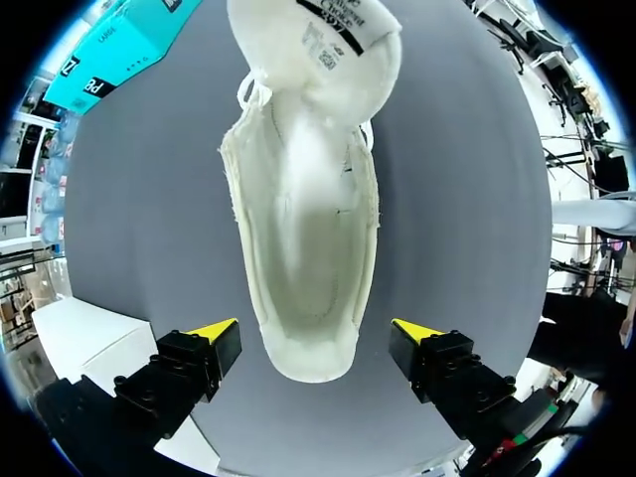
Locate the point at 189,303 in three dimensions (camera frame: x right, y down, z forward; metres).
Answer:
(-0.143, 0.067, 0.198)

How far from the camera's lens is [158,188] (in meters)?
0.185

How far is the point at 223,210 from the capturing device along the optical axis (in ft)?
0.622

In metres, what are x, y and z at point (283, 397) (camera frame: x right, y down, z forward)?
(-0.041, 0.194, 0.212)

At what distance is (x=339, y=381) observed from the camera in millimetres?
210

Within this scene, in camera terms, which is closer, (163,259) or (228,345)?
(228,345)

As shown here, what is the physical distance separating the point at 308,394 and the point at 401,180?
10.50 inches

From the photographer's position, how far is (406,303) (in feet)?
0.658

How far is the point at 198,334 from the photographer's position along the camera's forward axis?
74 millimetres

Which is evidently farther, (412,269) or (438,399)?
(412,269)

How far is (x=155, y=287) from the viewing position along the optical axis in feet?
0.644

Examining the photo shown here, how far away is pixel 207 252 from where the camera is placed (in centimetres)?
19.3

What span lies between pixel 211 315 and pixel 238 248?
8.4cm

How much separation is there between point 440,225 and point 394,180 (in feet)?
0.229

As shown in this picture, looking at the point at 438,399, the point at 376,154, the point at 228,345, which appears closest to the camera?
the point at 438,399

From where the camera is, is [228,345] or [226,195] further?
[226,195]

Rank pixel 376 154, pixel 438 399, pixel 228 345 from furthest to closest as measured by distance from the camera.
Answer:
pixel 376 154 → pixel 228 345 → pixel 438 399

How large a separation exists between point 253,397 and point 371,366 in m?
0.156

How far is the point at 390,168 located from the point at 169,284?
0.270m

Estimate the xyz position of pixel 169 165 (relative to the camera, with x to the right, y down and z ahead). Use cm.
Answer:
(-16.6, -8.9, 18.3)

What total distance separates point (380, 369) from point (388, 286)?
4.20 inches

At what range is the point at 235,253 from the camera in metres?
0.194

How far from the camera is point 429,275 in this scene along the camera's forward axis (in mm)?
198
